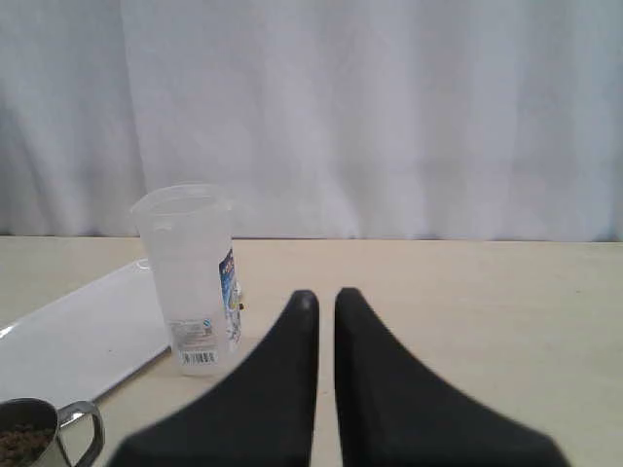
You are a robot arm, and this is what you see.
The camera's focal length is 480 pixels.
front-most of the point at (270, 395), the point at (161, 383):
The point at (270, 395).
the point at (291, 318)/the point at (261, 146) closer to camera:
The point at (291, 318).
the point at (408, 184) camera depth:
67.3 cm.
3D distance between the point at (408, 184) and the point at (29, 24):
57.2 cm.
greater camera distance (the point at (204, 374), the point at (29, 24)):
The point at (29, 24).
